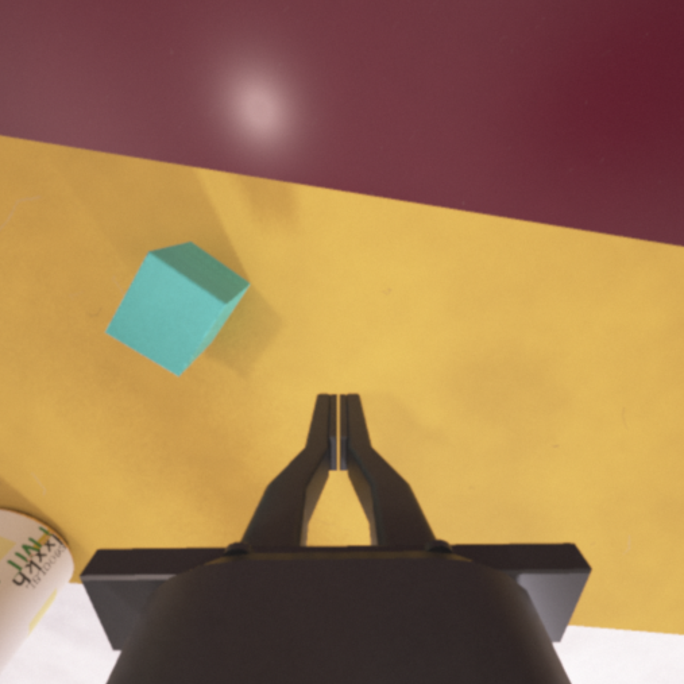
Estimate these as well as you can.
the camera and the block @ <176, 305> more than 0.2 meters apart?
nope
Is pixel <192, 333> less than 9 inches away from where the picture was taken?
yep
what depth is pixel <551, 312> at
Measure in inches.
about 6.2 inches
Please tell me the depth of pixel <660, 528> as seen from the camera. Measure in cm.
about 20.7 centimeters
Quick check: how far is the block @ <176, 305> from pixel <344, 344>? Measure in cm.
about 7.4 centimeters
